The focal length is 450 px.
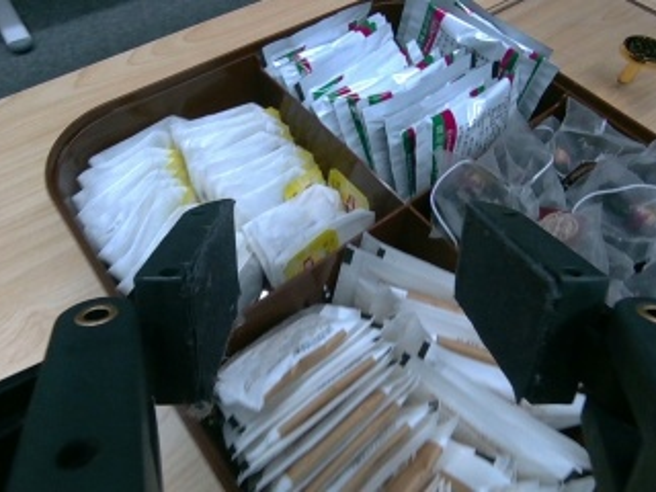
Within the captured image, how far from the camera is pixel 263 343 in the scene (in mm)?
176

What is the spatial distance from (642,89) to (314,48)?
0.267 metres

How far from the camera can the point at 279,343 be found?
6.79 inches

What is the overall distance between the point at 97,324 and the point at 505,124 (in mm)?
228

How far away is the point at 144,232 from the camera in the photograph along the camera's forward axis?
0.199m

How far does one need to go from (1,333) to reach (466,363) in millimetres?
216

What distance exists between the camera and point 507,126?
0.755ft

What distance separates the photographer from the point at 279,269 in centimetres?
19.9

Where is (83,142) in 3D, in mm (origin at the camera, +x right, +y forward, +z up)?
(-118, 210, 50)

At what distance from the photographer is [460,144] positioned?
0.222 meters

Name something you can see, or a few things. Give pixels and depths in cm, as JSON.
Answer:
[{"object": "stick packets", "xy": [365, 408], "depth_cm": 15.4}, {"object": "tray", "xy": [103, 128], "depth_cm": 21.6}, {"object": "green-and-red sachets", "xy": [417, 97], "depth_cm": 22.7}]

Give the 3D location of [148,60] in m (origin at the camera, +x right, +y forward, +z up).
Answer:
(-0.134, 0.327, 0.138)

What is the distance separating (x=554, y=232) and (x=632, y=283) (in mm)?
38

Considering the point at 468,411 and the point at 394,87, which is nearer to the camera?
the point at 468,411

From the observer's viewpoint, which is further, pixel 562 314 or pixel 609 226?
pixel 609 226

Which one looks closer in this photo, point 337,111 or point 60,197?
point 60,197

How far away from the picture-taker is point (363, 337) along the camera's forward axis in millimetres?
173

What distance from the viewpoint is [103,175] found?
21.3cm
